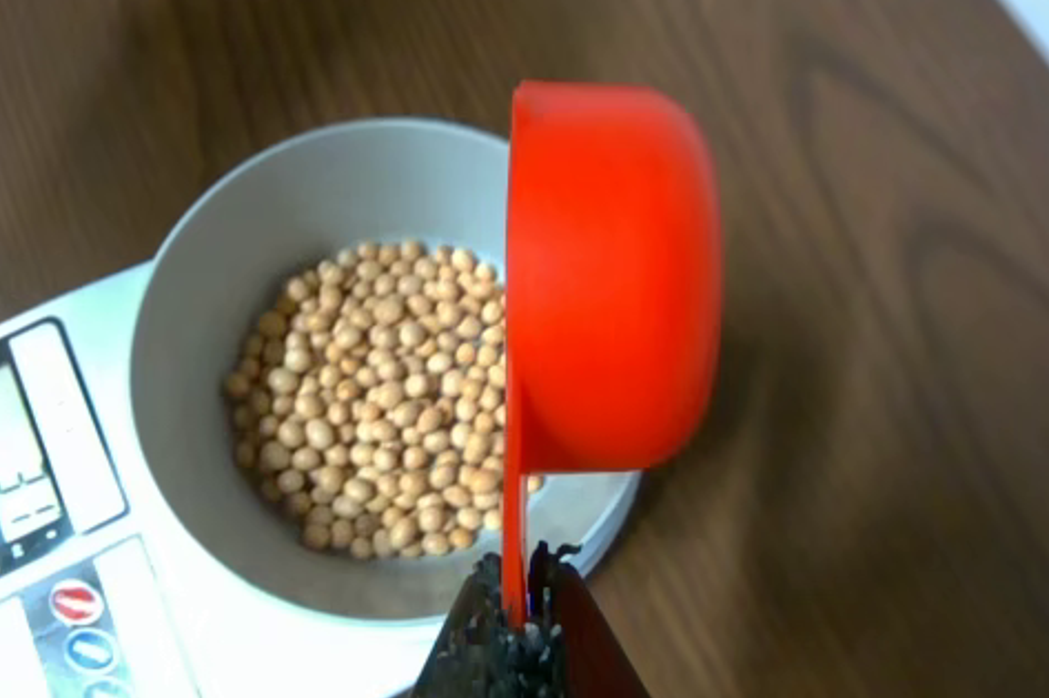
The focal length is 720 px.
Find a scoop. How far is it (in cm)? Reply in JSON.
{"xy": [613, 213], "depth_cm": 9.5}
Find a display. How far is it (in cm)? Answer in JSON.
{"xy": [23, 493], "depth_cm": 21.0}
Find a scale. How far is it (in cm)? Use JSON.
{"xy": [125, 661], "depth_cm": 19.9}
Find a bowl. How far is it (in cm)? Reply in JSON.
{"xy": [371, 180], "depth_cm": 18.8}
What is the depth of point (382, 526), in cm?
18.8
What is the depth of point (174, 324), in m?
0.170
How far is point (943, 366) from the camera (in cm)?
26.9
